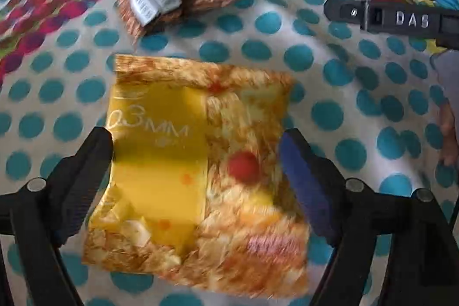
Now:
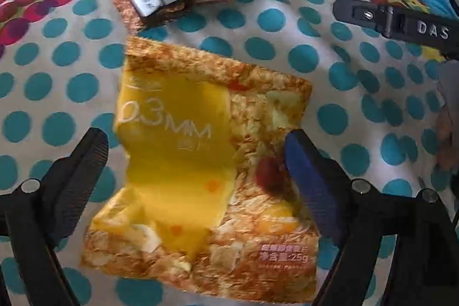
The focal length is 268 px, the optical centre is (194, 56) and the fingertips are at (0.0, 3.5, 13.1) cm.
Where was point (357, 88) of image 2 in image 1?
[352, 83]
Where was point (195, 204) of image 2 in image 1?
[176, 198]
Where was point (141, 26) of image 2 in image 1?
[141, 34]
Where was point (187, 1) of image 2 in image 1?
[185, 8]
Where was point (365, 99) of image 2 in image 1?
[360, 95]
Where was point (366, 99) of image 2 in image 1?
[362, 95]
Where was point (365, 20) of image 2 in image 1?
[351, 17]
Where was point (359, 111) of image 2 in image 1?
[354, 107]
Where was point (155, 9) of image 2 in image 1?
[153, 18]
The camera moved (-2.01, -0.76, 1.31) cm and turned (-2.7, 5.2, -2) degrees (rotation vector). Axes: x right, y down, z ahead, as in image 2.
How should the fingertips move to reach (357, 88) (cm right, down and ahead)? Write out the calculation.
Match in image 1: (352, 83)
Lens distortion: too large to triangulate
Estimated depth ≈ 17.3 cm
Right of the camera ≈ 12.2 cm
Down from the camera ≈ 2.4 cm
From the fingertips = (right, down, depth) − fingertips = (12.2, 2.4, 17.3) − (0.0, 3.5, 13.1) = (12.2, -1.1, 4.2) cm
If I closed now, would that point be between the fingertips? no
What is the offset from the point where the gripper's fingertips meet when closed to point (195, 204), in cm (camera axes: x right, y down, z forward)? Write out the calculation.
Match in image 1: (176, 198)
Lens distortion: significant, but it mostly cancels in the depth
With the camera's turn undone = (176, 198) rotated by (2.7, -5.2, 2) degrees = (147, 183)
Shift in x = 147 − 195 = -48 px
Pixels from centre = 147 − 194 = -47 px
Depth = (focal length × move right − pixels from centre × move ahead) ÷ shift = (268 × (-2.01) − (-47) × 1.31) ÷ (-48) = (-538.68 − (-61.57)) ÷ (-48) = -477.11 ÷ (-48) = 9.9 cm
Right of the camera ≈ 0.0 cm
Down from the camera ≈ 6.2 cm
From the fingertips = (right, down, depth) − fingertips = (0.0, 6.2, 9.9) − (0.0, 3.5, 13.1) = (0.0, 2.7, -3.2) cm
If I closed now, would that point be between the fingertips? maybe
